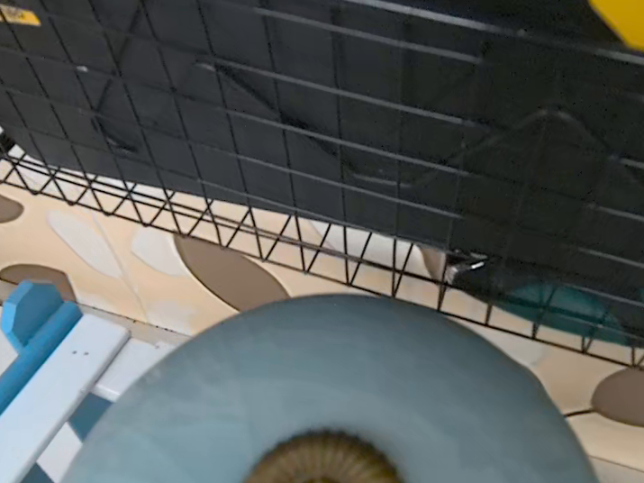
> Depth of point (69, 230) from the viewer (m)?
0.50
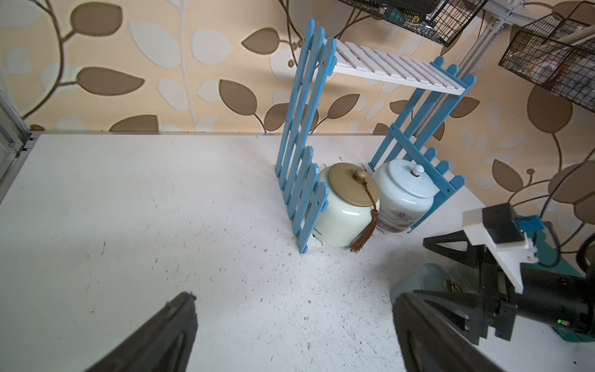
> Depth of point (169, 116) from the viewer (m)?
0.50
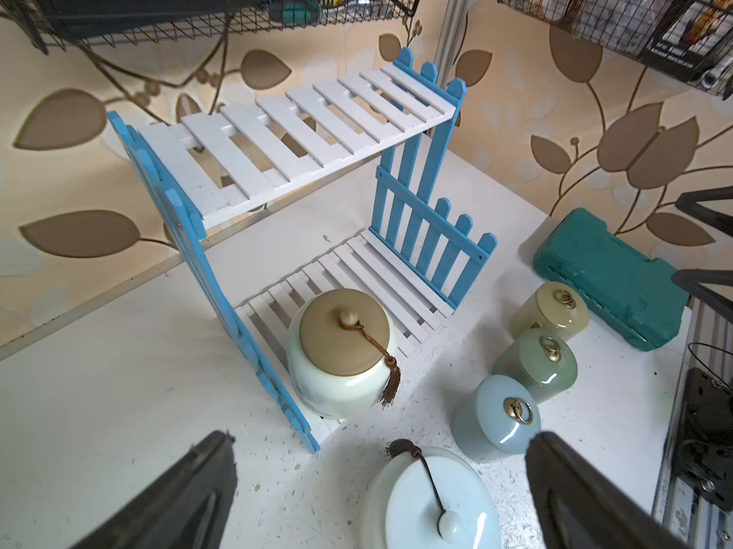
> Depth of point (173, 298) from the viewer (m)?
0.47
